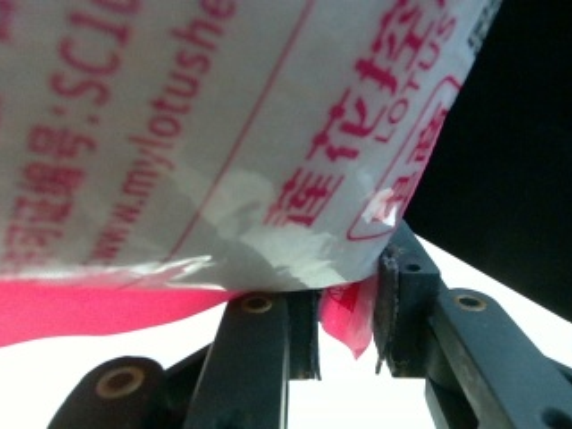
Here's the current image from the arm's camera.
What distance is the spot at pixel <306, 324> from the camera at? A rough figure will do. Say it as you would aloud. Eight centimetres
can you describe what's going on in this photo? a close-up of a white plastic package with red chinese text right above a black two-jaw gripper, with some pinkish-red material hanging down between the jaws.
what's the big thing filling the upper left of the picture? a white plastic package with pinkish-red printing
How far are the printed pack wall @ <197, 134> and the spot at pixel <558, 197> from each other? A rough figure will do. Say it as you would aloud. Twenty-eight centimetres
Work out how far the spot at pixel <319, 208> is from the camera's viewpoint. A rough figure will do. Say it as you would aloud. Six centimetres
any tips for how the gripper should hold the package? grip gently so the thin plastic doesn't tear
Is the printed pack wall @ <197, 134> more distant from the camera than 3.5 centimetres? Yep
